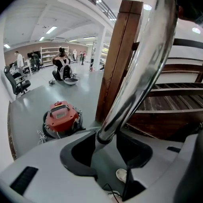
Which lies at a shorter distance from the camera: the point at x=99, y=73 or the red canister located at x=61, y=117? The red canister located at x=61, y=117
Which lies at a shorter distance from the camera: the point at x=89, y=89 or the wooden post located at x=117, y=59? The wooden post located at x=117, y=59
Which lies at a shorter distance from the camera: the point at x=130, y=130 or the point at x=108, y=100? The point at x=108, y=100
Which lies at a shorter distance from the camera: the point at x=89, y=79 or the point at x=59, y=72? The point at x=59, y=72
